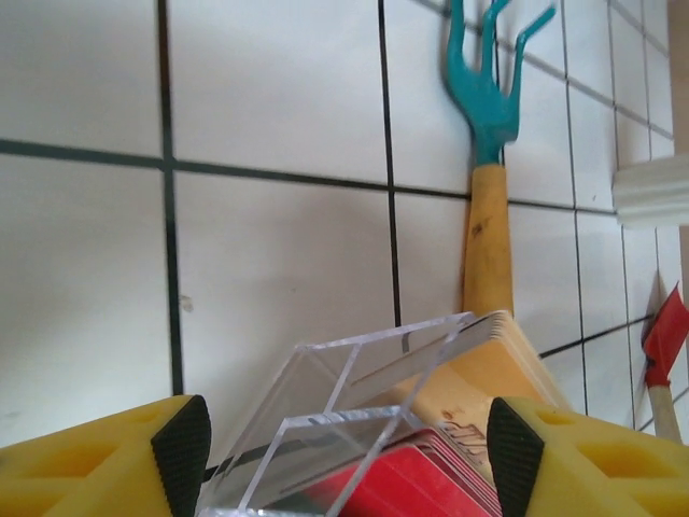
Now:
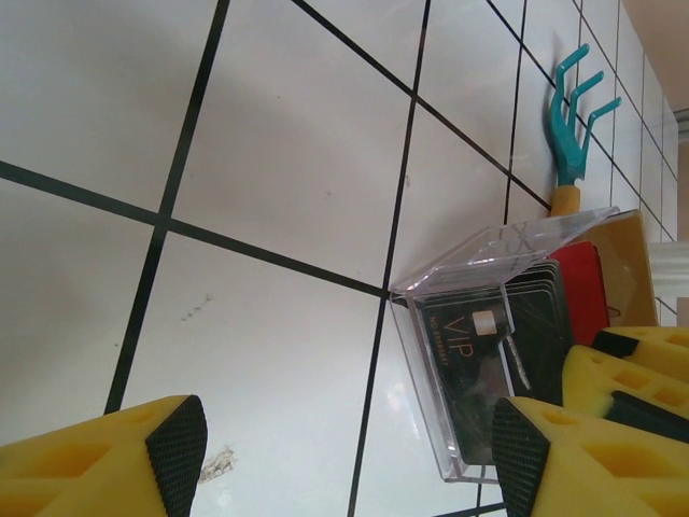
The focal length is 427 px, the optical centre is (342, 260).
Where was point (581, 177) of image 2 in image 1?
[513, 137]
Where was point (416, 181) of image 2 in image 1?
[200, 296]
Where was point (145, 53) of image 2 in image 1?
out of view
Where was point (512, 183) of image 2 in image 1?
[398, 198]
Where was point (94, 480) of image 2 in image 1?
on the gripper
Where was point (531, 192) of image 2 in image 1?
[432, 192]
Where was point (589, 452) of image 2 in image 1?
on the gripper
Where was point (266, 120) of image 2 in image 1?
out of view
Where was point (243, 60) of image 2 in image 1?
out of view
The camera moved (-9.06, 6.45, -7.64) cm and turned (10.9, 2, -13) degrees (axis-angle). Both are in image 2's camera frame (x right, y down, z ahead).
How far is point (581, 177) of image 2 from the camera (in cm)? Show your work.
Match in image 1: (513, 137)
Lens distortion: small
Corrected for the turn = (513, 137) rotated by (-10.9, -2, 13) degrees = (505, 260)
Parallax in y = 260 - 177 = 83 px
Pixels from centre = 260 - 260 = 0 px
Depth = (focal length × move down - pixels from centre × move ahead) / parallax = (427 × 6.45 - 0 × (-7.64)) / 83 = (2754.15 - 0) / 83 = 2754.15 / 83 = 33.2 cm
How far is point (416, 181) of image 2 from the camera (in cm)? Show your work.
Match in image 1: (200, 296)
Lens distortion: small
Corrected for the turn = (200, 296) rotated by (-10.9, -2, 13) degrees = (165, 344)
Parallax in x = 165 - 416 = -251 px
Pixels from centre = 165 - 342 = -177 px
Depth = (focal length × move right - pixels from centre × move ahead) / parallax = (427 × (-9.06) - (-177) × (-7.64)) / (-251) = (-3868.62 - 1352.28) / (-251) = -5220.9 / (-251) = 20.8 cm
